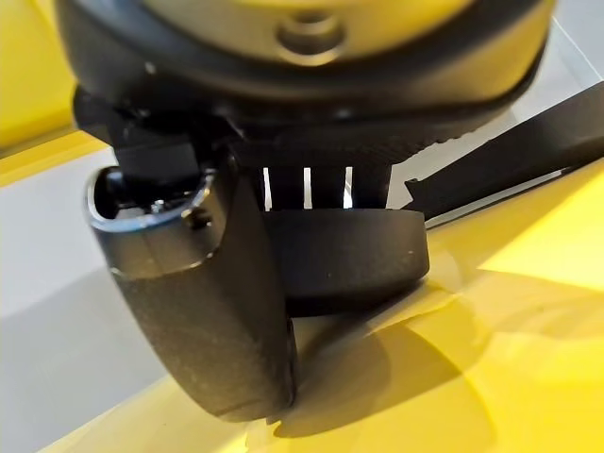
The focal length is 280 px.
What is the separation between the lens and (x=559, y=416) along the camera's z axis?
63 millimetres

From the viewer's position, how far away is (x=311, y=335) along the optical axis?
4.70 inches

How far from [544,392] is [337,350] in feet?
0.199

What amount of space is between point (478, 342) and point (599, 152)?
0.186 m

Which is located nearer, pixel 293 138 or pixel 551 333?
pixel 293 138

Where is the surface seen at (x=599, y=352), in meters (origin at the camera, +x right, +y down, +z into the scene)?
(0.076, 0.029, 0.071)

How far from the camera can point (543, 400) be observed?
6.7cm

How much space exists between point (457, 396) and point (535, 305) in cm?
4.3

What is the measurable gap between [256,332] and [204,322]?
13 mm

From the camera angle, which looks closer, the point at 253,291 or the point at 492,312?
the point at 253,291

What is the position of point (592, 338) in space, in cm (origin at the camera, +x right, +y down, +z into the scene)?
(7.8, 2.7, 7.5)

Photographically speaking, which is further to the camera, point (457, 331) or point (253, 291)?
point (457, 331)

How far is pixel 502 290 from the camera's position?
0.348 feet

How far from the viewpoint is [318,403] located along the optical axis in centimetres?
9.2

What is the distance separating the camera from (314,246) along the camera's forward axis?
9.1 cm

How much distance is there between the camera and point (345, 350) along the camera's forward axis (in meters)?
0.107

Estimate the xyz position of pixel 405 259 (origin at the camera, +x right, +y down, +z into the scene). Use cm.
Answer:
(3.7, 0.8, 10.1)

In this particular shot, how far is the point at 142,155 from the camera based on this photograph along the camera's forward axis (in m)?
0.055

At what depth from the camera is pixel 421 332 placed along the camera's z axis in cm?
10.2

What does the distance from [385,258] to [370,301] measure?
1.9 centimetres
